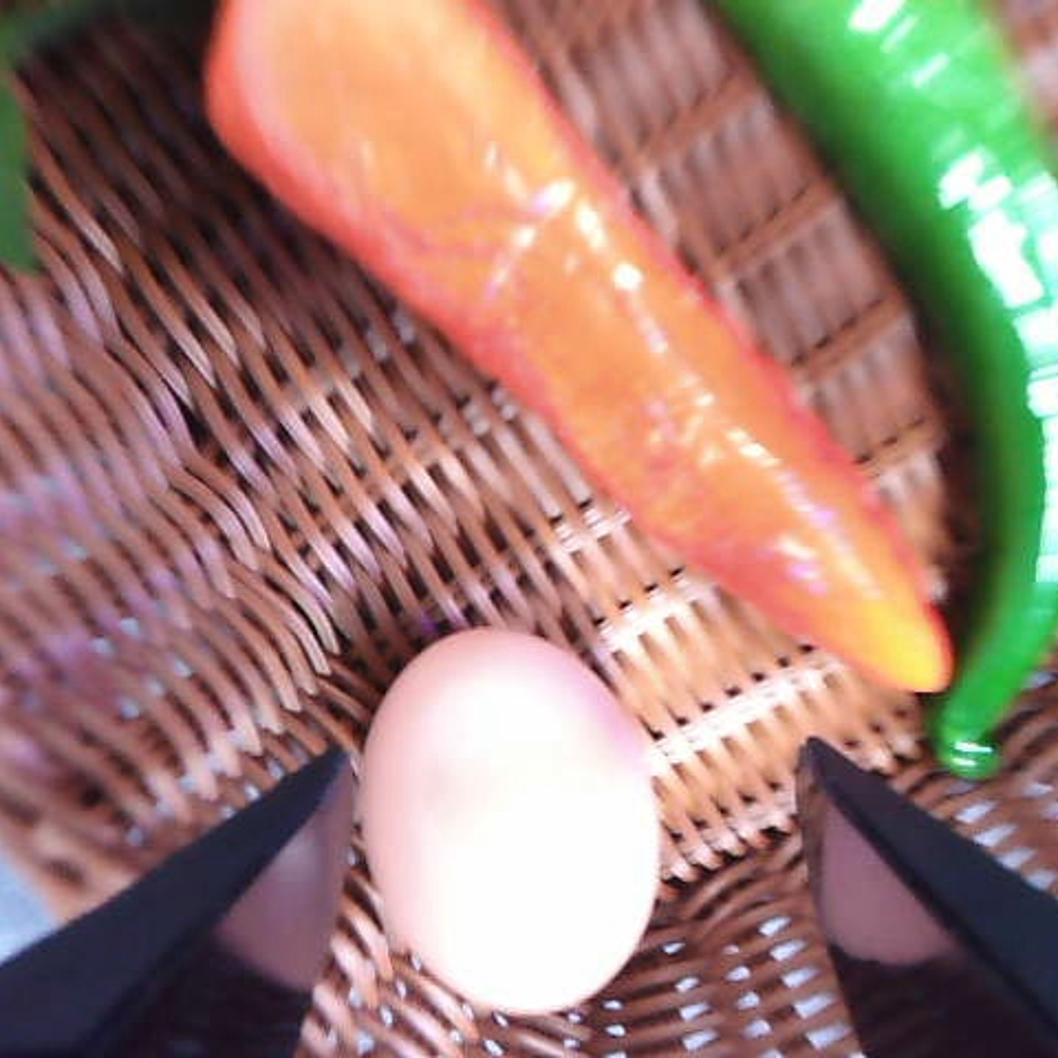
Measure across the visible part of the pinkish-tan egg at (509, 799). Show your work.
Real size ≈ 5.4 cm
Edge pixels: (509, 633), (509, 1012)
Size in the image = 1012 − 633 = 379 px
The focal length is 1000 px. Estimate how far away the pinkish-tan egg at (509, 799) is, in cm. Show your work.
Distance = focal length × real size / size in the image = 1000 × 5.4 / 379 = 14.2 cm
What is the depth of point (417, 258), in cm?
13.2
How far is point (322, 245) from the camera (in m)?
0.162
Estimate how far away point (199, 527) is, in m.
0.157
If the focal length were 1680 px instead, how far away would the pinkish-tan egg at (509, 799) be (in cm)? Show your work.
Distance = focal length × real size / size in the image = 1680 × 5.4 / 379 = 23.9 cm
